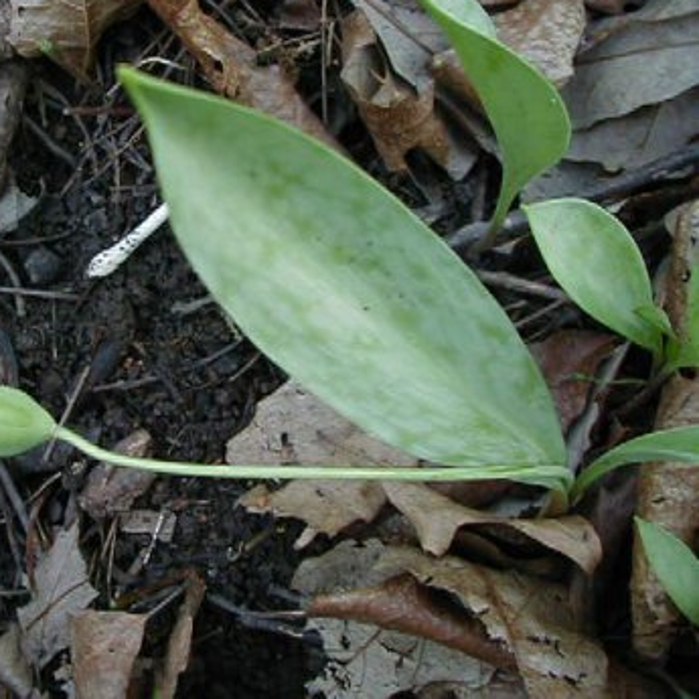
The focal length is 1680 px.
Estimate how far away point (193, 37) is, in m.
0.361
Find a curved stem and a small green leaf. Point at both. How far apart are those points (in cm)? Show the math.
Curved stem: at (315, 473), depth ≈ 28.0 cm
Small green leaf: at (343, 284), depth ≈ 26.9 cm
Gap across the image ≈ 3.1 cm
Depth gap = 28.0 - 26.9 = 1.1 cm
Distance = sqrt(gap across the image^2 + depth gap^2) = sqrt(3.1^2 + 1.1^2) = 3.3 cm
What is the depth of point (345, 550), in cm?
33.8
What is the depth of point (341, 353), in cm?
27.2
